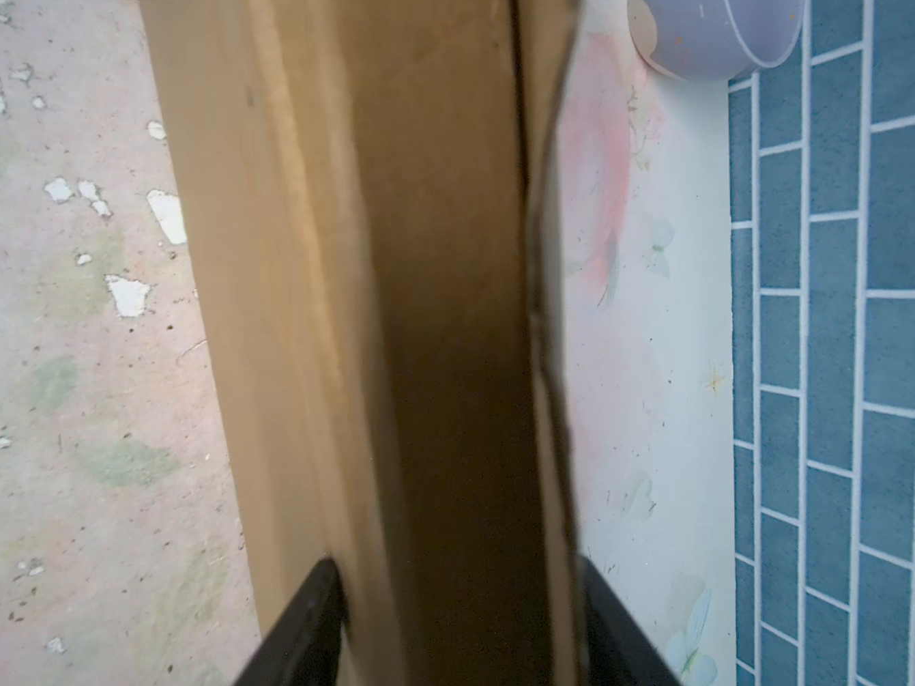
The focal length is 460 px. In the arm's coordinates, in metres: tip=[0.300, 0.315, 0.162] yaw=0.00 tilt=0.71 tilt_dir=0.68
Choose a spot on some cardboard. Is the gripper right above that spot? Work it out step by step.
Cardboard: at (359, 24)
Where the gripper would land: (265, 420)
Gap right in the image ≈ -0.025 m, ignoring height (the point only appears right of the landing spot because of the viewpoint)
Gap up in the image ≈ 0.087 m
Image right, in the arm's axes = (cos(yaw), sin(yaw)) = (cos(0.00), sin(0.00)) = (1.000, 0.000)
Image up, in the arm's axes = (-sin(yaw), cos(yaw)) = (0.000, 1.000)
Move = gap right * image right + gap up * image up = -0.025 * (1.000, 0.000) + 0.087 * (0.000, 1.000) = (-0.025, 0.087) m
Target = tip + move = (0.300, 0.315) + (-0.025, 0.087) = (0.275, 0.402) m
Length of the move = sqrt((-0.025)^2 + 0.087^2) = 0.091 m
Lined up (within 0.02 m)? 0.091 >= 0.02, so no
